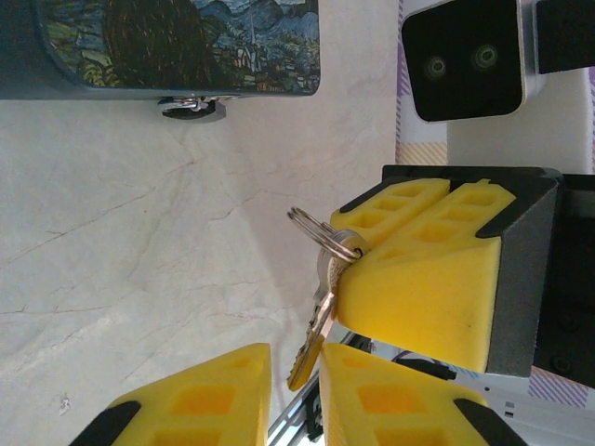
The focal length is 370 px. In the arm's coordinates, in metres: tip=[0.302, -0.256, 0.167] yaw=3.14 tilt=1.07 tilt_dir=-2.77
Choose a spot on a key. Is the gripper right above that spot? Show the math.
Key: pixel (318, 316)
Where the gripper would land: (16, 281)
Gap right in the picture ≈ 0.002 m
Gap up in the picture ≈ 0.013 m (measured parallel to the ground, though from here the point appears below the landing spot)
Picture right, in the arm's axes = (cos(yaw), sin(yaw)) = (cos(3.14), sin(3.14)) = (-1.000, 0.002)
Picture up, in the arm's axes = (-sin(yaw), cos(yaw)) = (-0.002, -1.000)
Move = gap right × picture right + gap up × picture up = 0.002 × (-1.000, 0.002) + 0.013 × (-0.002, -1.000) = (-0.002, -0.013) m
Goal = tip + move = (0.302, -0.256) + (-0.002, -0.013) = (0.300, -0.269) m
Distance to move = √((-0.002)² + (-0.013)²) = 0.013 m
Lined up (within 0.02 m)? 0.013 < 0.02, so yes
